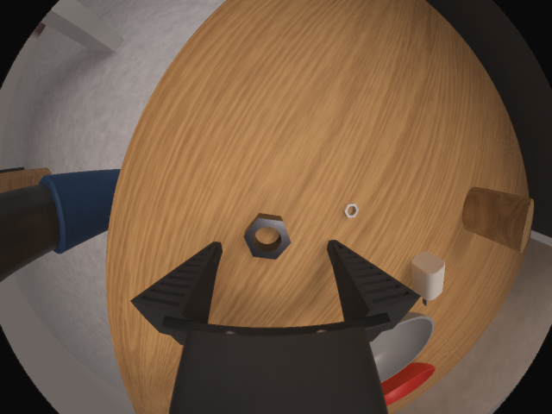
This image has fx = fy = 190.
Operator: What lateral and vertical jog brings the TCP onto the line toward the charger? Report lengths in meters. A rough figure will do.
Robot: 0.13 m to the right, 0.02 m down
Operator: What lateral and vertical jog brings the TCP onto the line toward the nut at 354,210? Report lengths in meters. A rough figure will do.
Robot: 0.06 m to the right, 0.02 m up
Operator: What lateral and vertical jog brings the TCP onto the line toward the spot at 218,171? Report lengths in meters. A rough figure will do.
Robot: 0.04 m to the left, 0.05 m up
Operator: What lateral and vertical jog brings the TCP onto the line toward the bowl at 402,374? Report lengths in meters. A rough figure will do.
Robot: 0.20 m to the right, 0.23 m down
Operator: What lateral and vertical jog brings the TCP onto the line toward the spot at 192,61? Report lengths in meters. A rough figure will do.
Robot: 0.06 m to the left, 0.13 m up
Operator: What lateral and vertical jog brings the TCP onto the line toward the spot at 282,97? Report lengths in meters. A rough figure will do.
Robot: 0.01 m to the right, 0.09 m up
Operator: Depth estimate for the nut at 354,210, please. Report lengths in meters. A rough figure will do.
Robot: 0.12 m
